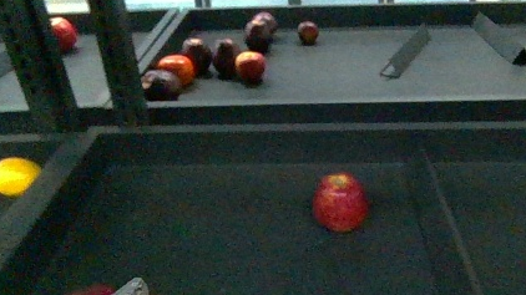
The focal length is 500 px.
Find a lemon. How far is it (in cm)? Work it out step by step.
Pixel: (10, 176)
Edges: (3, 194), (21, 158)
Size in pixels = √((21 - 3)² + (194 - 158)²) = 40 px
Physical size ≈ 6.7 cm
Depth = focal length × physical size / size in pixels = 500 × 6.7 / 40 = 83.8 cm
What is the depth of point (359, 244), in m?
0.726
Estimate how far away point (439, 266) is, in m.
0.647
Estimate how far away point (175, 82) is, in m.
1.104
